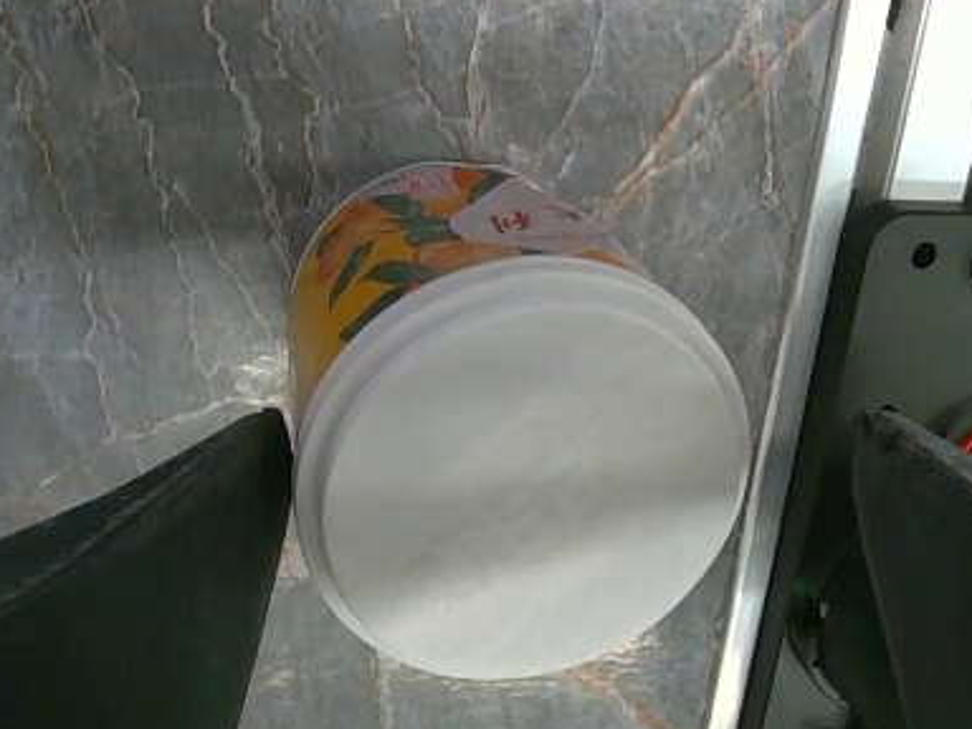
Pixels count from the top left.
(1) Ignore everything else; how wide is the white lid near x=522, y=449 (centimetres)? Leave out the unit.
Solution: 6.4
